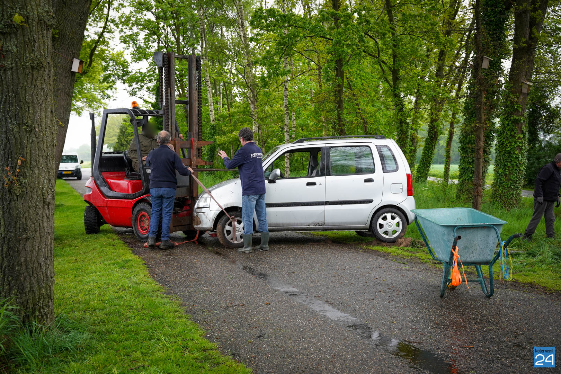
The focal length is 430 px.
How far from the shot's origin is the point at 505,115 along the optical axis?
1351 cm

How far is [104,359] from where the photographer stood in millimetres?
3523

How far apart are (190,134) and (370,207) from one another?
3900 millimetres

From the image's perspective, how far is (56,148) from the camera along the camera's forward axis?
8.72 metres

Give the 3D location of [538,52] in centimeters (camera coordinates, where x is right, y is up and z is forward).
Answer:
(834, 436, 1398)

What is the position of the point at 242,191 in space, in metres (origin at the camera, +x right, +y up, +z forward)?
(-0.69, -0.09, 7.89)

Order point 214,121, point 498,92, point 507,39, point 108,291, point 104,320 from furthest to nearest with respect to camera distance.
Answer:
1. point 214,121
2. point 507,39
3. point 498,92
4. point 108,291
5. point 104,320

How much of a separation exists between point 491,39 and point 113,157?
1170 centimetres

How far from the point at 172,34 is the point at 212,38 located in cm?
339

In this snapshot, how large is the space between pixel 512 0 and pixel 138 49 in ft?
62.9

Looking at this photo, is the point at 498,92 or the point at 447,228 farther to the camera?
the point at 498,92

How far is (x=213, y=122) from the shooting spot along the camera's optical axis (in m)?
22.9

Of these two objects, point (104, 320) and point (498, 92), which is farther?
point (498, 92)

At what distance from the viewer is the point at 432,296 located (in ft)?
17.8

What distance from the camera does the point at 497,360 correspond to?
12.0 ft

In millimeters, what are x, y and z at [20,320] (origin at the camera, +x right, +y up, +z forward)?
(-2151, -1108, 3580)

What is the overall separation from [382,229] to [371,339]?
15.4ft

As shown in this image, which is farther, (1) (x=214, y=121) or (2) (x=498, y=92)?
(1) (x=214, y=121)

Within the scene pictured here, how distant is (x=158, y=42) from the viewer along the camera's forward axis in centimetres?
2519

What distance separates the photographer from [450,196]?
14.6m

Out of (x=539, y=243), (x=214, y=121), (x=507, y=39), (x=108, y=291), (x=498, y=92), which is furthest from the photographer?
(x=214, y=121)

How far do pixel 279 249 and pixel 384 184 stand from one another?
2421 millimetres

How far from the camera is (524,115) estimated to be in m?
13.4
